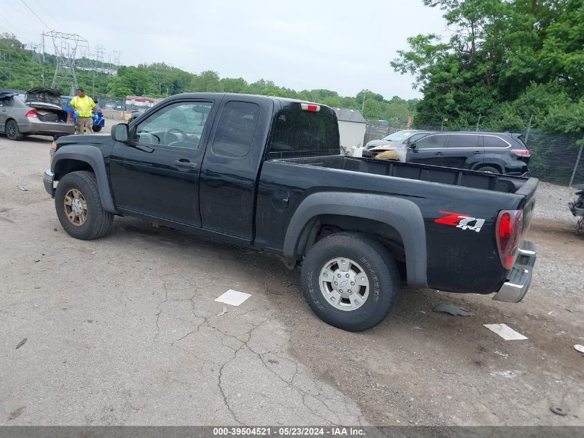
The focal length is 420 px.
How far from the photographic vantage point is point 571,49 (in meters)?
19.9

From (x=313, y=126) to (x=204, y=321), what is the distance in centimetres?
240

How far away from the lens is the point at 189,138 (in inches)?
175

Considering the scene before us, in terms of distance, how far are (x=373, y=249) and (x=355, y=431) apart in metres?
1.39

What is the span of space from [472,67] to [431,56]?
2.45 m

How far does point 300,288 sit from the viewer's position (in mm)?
4512

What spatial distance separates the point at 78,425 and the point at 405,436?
189 cm

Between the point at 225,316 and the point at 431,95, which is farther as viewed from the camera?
the point at 431,95

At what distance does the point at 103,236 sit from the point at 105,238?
48 mm

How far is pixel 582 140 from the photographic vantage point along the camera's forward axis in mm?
14508

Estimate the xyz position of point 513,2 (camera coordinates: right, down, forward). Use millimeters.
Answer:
(11712, -11440, 22303)

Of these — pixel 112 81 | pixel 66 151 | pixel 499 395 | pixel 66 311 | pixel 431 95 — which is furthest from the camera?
pixel 112 81

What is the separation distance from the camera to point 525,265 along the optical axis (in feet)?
11.8

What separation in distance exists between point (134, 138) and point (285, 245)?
2.27 m

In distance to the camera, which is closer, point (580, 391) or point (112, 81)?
point (580, 391)

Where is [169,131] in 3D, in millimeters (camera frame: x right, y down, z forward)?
(-1343, -953, 4618)

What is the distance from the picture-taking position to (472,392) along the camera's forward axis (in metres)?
3.00

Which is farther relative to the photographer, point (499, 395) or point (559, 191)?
point (559, 191)

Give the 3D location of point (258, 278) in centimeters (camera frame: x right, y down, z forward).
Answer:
(-37, 66, 466)

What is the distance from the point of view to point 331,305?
3650 millimetres

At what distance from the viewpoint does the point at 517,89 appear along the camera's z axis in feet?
71.9

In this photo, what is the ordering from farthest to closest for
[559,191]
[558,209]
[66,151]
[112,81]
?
1. [112,81]
2. [559,191]
3. [558,209]
4. [66,151]

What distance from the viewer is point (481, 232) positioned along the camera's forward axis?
300 centimetres
